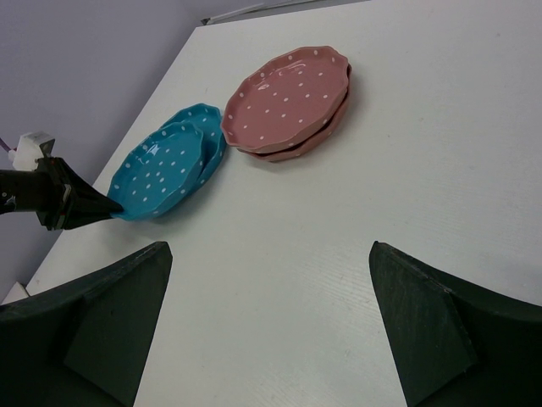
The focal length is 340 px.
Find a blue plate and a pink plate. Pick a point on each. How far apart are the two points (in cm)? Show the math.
Blue plate: at (157, 175), depth ~ 54.7 cm
Pink plate: at (284, 102), depth ~ 46.9 cm
Offset in the image plane ~ 22.8 cm
Depth offset = 54.7 - 46.9 = 7.8 cm
Distance = sqrt(offset in the image plane**2 + depth offset**2) = sqrt(22.8**2 + 7.8**2) = 24.1 cm
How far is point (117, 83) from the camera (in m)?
0.749
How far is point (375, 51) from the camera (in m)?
0.461
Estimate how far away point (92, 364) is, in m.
0.086
